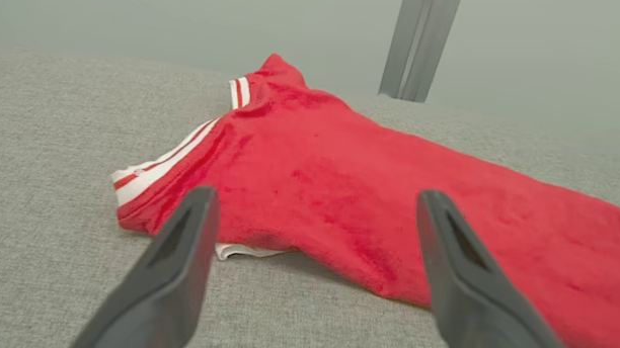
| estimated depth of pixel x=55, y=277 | 0.220 meters |
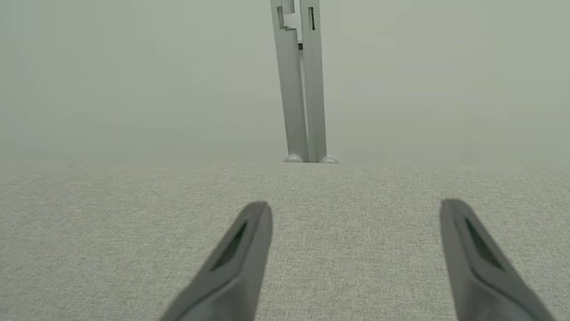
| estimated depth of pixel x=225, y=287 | 0.081 meters |
